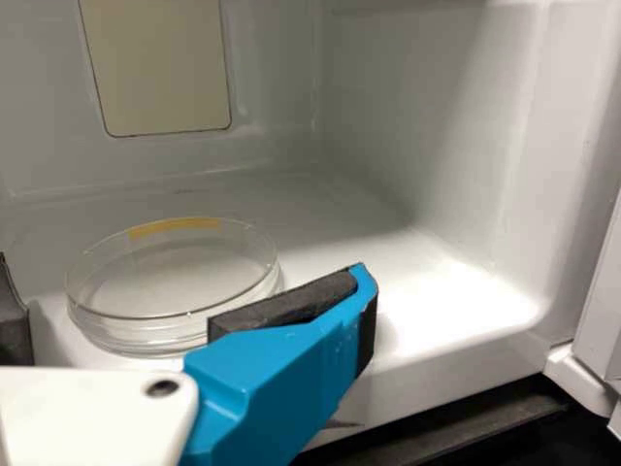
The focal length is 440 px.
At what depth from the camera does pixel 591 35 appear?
15.4cm

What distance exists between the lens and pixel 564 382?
0.208 m

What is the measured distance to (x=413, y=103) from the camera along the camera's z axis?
0.913 feet

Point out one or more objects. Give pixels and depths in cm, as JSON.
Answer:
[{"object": "petri dish", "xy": [171, 282], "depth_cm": 23.5}, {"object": "chamber floor", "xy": [446, 290], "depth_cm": 22.6}]

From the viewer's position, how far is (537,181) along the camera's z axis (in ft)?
0.620

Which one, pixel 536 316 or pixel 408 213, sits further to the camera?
pixel 408 213

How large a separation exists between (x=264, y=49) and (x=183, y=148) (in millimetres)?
114

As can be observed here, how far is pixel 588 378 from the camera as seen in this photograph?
19.6cm

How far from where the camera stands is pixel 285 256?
10.59 inches

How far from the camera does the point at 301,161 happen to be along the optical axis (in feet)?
1.453

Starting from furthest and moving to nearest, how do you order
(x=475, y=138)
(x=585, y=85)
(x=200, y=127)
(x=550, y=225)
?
(x=200, y=127), (x=475, y=138), (x=550, y=225), (x=585, y=85)

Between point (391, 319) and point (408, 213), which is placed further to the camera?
point (408, 213)

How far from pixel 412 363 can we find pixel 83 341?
0.473 feet

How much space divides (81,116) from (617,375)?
1.298 ft

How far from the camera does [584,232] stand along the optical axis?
179mm

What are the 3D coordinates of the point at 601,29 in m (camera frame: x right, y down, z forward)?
(0.102, -0.069, 0.151)

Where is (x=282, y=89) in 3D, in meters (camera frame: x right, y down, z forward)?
(-0.023, -0.131, 0.409)

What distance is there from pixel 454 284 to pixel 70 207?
0.303m
